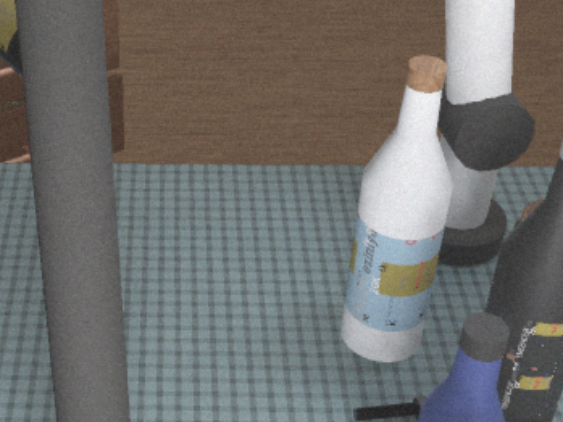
<question>I want the one farther from the camera, the bolt seen at column 389, row 409 or the surface at column 467, row 330. Answer in a sentence.</question>
<answer>Comparing how far the bolt seen at column 389, row 409 and the surface at column 467, row 330 are from the camera, the farther is the bolt seen at column 389, row 409.</answer>
<question>Say the depth of the bottle seen at column 399, row 226. Answer in a sentence.</question>
<answer>The z-distance from the camera to the bottle seen at column 399, row 226 is 37.0 inches.</answer>
<question>Give me the range from the camera to the surface at column 484, row 231. Answer in a sentence.</question>
<answer>The distance between the lens and the surface at column 484, row 231 is 45.2 inches.</answer>
<question>Along the viewing direction, how far away is the surface at column 423, row 287? Answer in a sentence.</question>
<answer>The distance from the camera to the surface at column 423, row 287 is 39.1 inches.</answer>
<question>Seen from the camera, which is farther off, the surface at column 526, row 363 or the surface at column 468, row 305? Answer in a sentence.</question>
<answer>Of the surface at column 526, row 363 and the surface at column 468, row 305, the one with the larger depth is the surface at column 468, row 305.</answer>
<question>Need depth of the surface at column 113, row 84 from the camera. Answer in a sentence.</question>
<answer>The z-distance from the camera to the surface at column 113, row 84 is 70.7 inches.</answer>
<question>Work out how far the surface at column 87, row 105 is from the camera's viewpoint. Answer in a sentence.</question>
<answer>Along the camera's viewing axis, the surface at column 87, row 105 is 23.3 inches out.</answer>
